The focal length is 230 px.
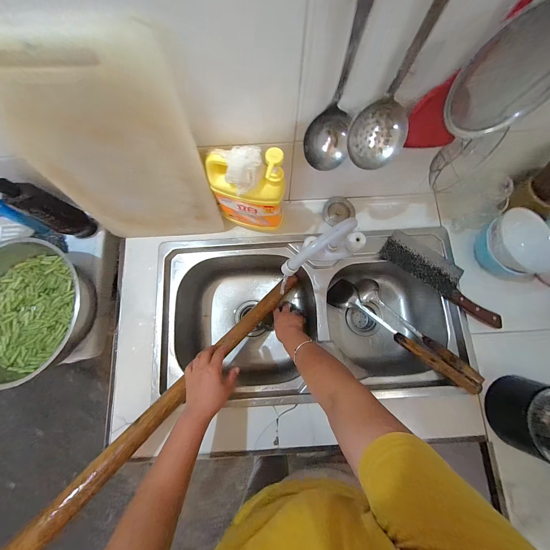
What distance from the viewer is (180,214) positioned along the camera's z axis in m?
0.55

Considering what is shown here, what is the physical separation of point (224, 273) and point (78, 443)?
58.47 inches

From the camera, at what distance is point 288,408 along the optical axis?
0.52 m

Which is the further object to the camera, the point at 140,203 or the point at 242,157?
the point at 140,203

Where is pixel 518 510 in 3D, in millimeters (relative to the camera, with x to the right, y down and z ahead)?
(475, 459, 451)

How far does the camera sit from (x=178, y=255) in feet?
1.97

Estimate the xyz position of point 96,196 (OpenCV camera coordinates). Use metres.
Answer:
(-0.371, -0.163, 0.480)

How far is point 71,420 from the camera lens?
1.33 meters

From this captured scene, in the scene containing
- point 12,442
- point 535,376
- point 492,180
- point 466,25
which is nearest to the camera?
point 466,25

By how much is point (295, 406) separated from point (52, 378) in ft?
5.00

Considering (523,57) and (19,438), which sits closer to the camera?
(523,57)

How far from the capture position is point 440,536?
178 millimetres

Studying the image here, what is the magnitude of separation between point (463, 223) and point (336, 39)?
515 millimetres

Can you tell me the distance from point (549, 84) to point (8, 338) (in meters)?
1.05

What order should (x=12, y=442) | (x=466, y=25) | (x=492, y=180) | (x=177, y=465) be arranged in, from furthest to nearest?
(x=12, y=442)
(x=492, y=180)
(x=177, y=465)
(x=466, y=25)

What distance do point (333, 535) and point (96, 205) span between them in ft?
2.16

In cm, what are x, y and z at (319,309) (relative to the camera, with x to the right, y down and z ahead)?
(11.1, 8.6, 57.3)

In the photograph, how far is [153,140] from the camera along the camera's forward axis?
391mm

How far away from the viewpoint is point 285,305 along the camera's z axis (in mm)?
668

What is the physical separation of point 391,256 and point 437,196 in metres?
0.21

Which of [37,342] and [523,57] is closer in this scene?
[523,57]

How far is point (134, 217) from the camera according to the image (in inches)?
21.84

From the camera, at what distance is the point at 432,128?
374mm
